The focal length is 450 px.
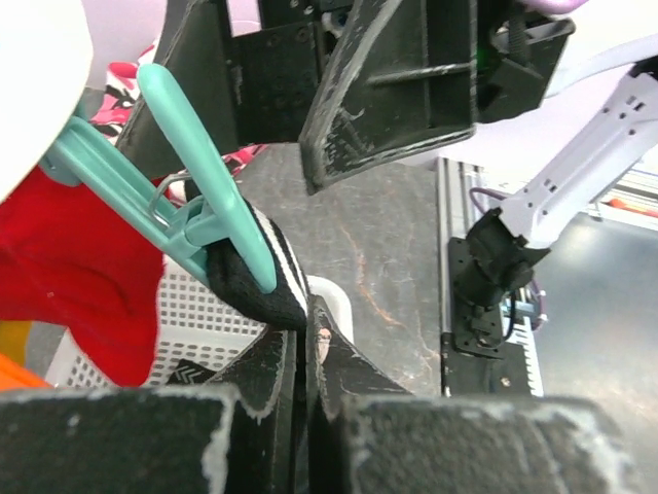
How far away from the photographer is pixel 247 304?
4.15 inches

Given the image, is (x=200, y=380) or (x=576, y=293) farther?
(x=576, y=293)

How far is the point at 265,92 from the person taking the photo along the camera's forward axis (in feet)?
0.660

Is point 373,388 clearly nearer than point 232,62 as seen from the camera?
Yes

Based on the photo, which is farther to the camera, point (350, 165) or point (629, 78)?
point (629, 78)

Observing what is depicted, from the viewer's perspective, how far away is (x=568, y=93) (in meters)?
0.733

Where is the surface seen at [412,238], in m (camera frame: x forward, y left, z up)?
(0.703, -0.130, 0.014)

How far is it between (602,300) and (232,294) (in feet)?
2.447

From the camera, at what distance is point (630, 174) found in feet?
3.108

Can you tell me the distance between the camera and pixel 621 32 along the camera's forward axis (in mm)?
305

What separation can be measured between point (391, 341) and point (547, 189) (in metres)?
0.255

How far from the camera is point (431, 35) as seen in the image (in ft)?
0.497

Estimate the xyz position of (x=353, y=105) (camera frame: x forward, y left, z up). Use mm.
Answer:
(120, -6, 38)

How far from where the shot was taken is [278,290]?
110mm

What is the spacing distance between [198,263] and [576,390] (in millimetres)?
617

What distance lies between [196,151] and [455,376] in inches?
21.23

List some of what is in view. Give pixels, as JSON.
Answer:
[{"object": "teal clip", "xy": [194, 196]}]

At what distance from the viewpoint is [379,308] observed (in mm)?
604
